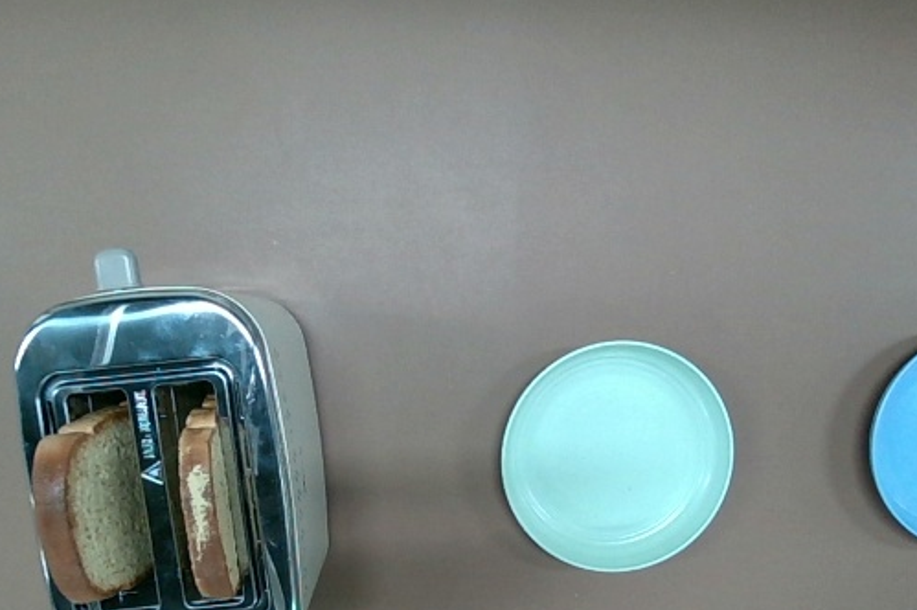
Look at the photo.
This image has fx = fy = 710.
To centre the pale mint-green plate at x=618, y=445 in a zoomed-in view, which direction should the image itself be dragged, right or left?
Left
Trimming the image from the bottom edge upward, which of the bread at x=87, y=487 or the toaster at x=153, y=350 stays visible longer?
The toaster
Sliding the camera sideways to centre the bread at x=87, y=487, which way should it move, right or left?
Left
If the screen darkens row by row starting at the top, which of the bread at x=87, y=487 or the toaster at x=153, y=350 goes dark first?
The toaster
